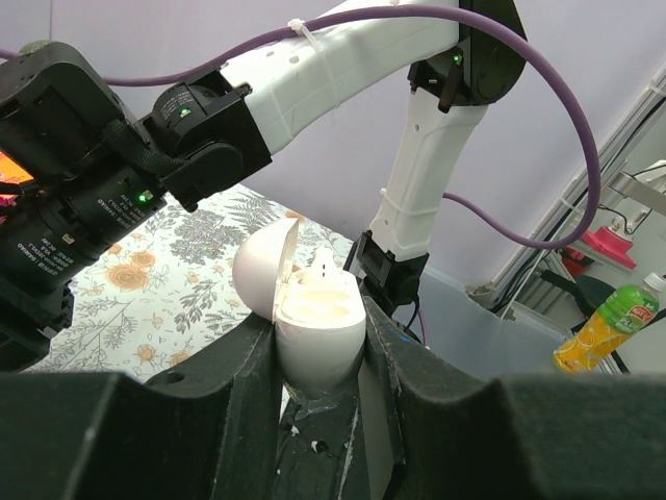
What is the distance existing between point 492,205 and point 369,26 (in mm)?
564

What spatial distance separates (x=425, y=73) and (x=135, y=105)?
0.674m

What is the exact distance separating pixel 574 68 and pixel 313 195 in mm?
496

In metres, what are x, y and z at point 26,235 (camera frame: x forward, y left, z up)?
(0.251, 0.185, 0.011)

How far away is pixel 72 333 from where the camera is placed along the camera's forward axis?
0.394 m

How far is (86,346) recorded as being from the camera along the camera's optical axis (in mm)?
390

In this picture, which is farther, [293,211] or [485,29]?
[293,211]

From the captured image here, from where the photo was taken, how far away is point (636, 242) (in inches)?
65.13

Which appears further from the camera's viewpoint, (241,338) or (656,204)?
(656,204)

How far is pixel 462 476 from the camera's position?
49mm

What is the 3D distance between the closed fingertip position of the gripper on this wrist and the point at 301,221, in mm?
645

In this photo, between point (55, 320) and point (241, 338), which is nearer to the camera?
point (241, 338)

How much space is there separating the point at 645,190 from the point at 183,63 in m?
0.851

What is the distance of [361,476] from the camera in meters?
0.396

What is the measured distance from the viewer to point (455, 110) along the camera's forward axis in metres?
0.373

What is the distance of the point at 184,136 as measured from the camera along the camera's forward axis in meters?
0.262

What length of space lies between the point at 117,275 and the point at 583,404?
52.1 centimetres

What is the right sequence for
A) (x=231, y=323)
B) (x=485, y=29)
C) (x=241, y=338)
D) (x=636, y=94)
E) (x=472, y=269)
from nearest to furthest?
1. (x=241, y=338)
2. (x=485, y=29)
3. (x=231, y=323)
4. (x=636, y=94)
5. (x=472, y=269)

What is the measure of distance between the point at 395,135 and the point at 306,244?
0.856 ft

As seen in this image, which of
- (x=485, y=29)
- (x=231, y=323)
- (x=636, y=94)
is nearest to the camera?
(x=485, y=29)

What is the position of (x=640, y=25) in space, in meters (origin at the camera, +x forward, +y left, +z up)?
(0.605, -0.472, 0.341)

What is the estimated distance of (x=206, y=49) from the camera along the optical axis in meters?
0.757

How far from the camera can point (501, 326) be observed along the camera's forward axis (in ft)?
2.536

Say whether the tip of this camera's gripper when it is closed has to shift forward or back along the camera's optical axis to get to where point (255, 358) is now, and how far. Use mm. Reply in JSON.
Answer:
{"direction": "back", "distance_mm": 58}

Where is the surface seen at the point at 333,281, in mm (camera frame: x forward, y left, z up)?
(117, -2, -8)

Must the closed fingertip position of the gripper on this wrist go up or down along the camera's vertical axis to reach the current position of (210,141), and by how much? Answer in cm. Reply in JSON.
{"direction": "up", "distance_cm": 9.3}

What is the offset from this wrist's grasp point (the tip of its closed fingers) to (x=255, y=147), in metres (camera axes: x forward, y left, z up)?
(0.142, 0.048, 0.094)
